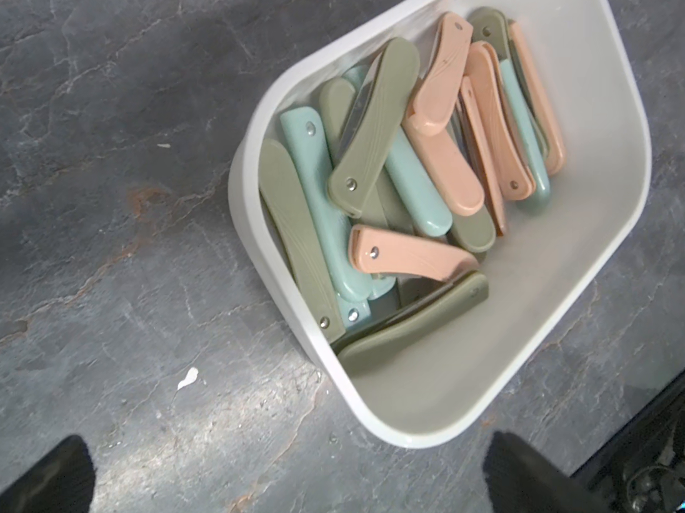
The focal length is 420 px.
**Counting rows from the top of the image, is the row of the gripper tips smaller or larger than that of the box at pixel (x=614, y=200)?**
larger

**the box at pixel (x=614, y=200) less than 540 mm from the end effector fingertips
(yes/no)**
yes

